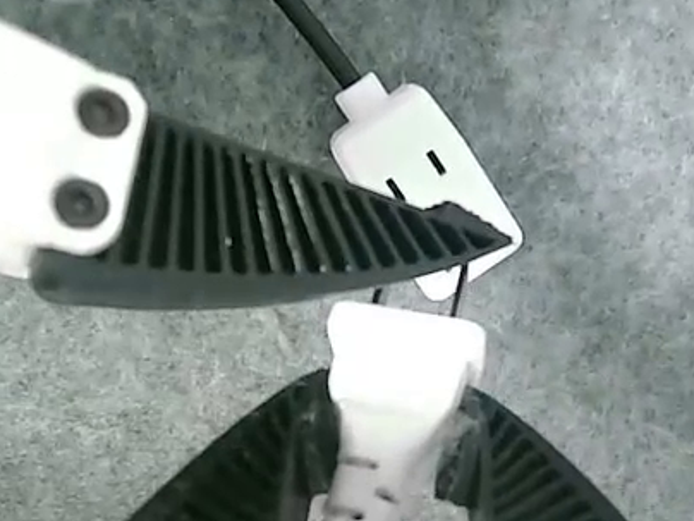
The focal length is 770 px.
Query: is pixel (157, 318) nearer to camera compared to the plug at (392, 372)
(Y/N)
Result: N
Query: Give me the depth of pixel (186, 33). In inches, please.
Result: About 8.0 in
Query: From where the camera stands, is pixel (487, 332) or pixel (371, 429) closer?
Result: Pixel (371, 429)
Query: Camera-to-pixel (693, 85) range (inches)?
Result: About 8.1 in
Query: Pixel (67, 277): less than 6 in from camera? (Y/N)
Result: Y
Query: What's the z-distance of pixel (115, 513) from the camera (inches)?
Result: About 9.2 in
Query: I want to know how far the plug at (392, 372) is from pixel (487, 332). In inches, please.
Result: About 4.6 in
